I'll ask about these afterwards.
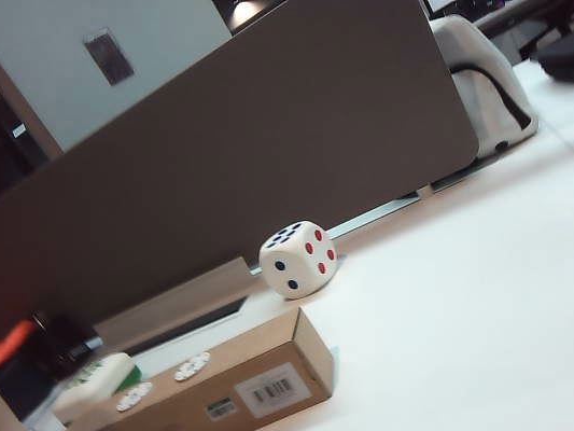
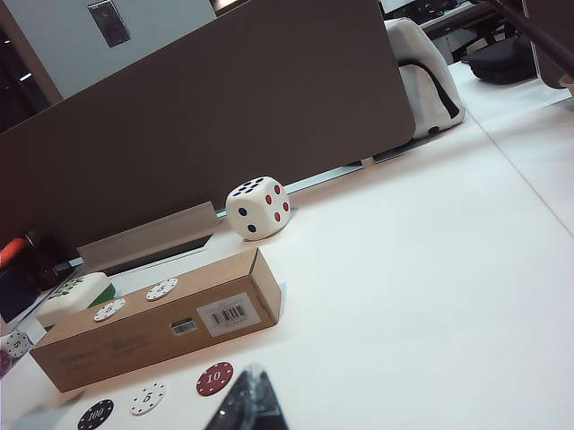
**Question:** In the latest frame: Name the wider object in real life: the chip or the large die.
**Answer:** large die

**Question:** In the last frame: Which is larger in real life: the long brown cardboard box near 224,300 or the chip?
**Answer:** long brown cardboard box

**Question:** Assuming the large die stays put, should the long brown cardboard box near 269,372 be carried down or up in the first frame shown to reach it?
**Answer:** up

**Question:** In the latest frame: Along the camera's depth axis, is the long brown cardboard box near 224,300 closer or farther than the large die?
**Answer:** closer

